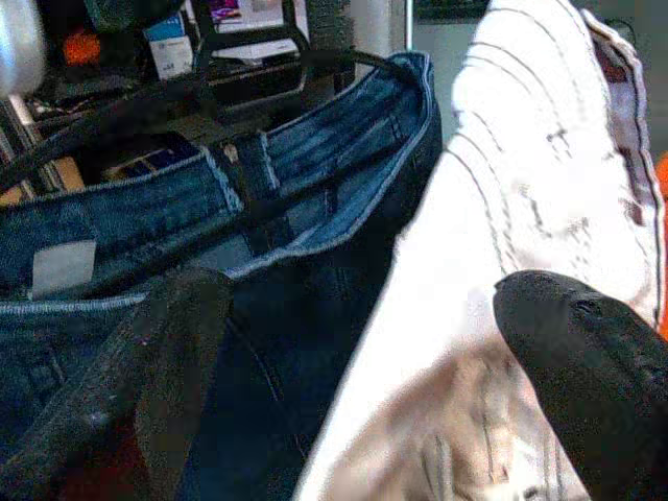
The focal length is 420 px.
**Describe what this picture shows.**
Two dark gripper fingers are in front of a dark blue denim garment and a bright white garment, with a cluttered area behind them.

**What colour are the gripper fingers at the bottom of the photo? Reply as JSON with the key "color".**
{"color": "black"}

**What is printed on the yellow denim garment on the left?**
The denim garment on the left is blue, not yellow, and no print is plain to see on it.

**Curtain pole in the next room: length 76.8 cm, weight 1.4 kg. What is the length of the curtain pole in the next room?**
The curtain pole is 76.8 cm long.

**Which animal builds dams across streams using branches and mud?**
The beaver

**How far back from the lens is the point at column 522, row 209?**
About 13.9 centimeters.

